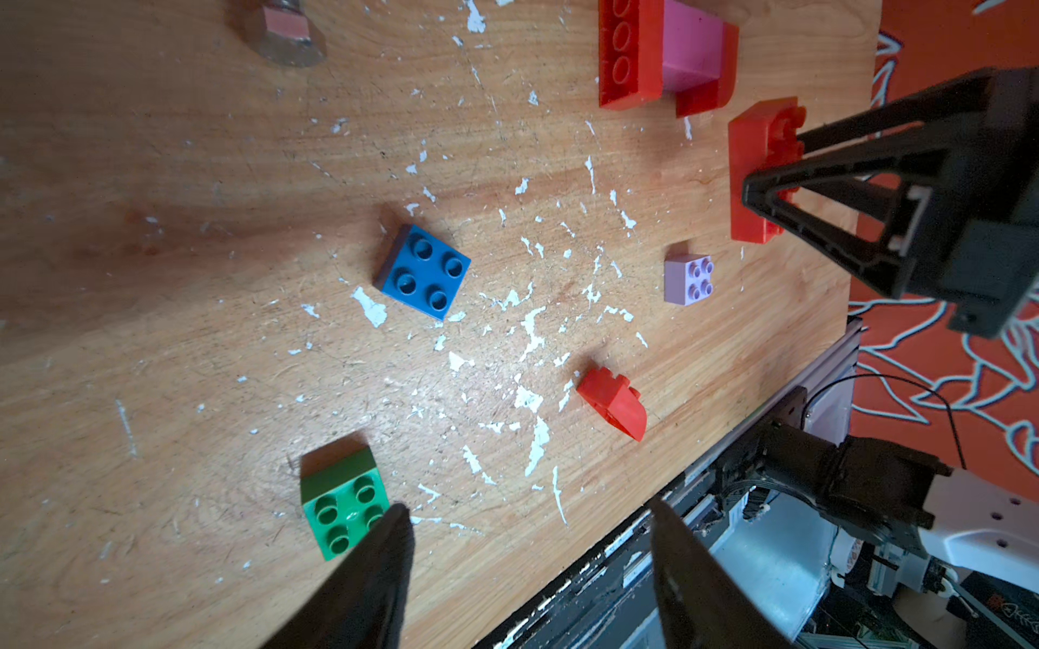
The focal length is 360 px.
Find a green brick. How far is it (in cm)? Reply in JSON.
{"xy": [344, 492], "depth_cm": 16.2}
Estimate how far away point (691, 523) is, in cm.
38.5
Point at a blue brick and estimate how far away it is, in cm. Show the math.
Position in the image: (423, 271)
Edges: (389, 254), (459, 288)
Size in pixels = sqrt((459 - 389)^2 + (288 - 254)^2) = 78 px
Actual size: about 3.4 cm
Depth = focal length * actual size / size in pixels = 360 * 3.4 / 78 = 15.7 cm
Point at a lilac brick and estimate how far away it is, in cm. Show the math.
Position in the image: (687, 269)
Edges: (689, 255), (689, 304)
Size in pixels = 304 - 255 = 49 px
Actual size: about 3.6 cm
Depth = focal length * actual size / size in pixels = 360 * 3.6 / 49 = 26.4 cm
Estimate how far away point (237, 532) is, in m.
0.158
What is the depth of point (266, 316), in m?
0.151
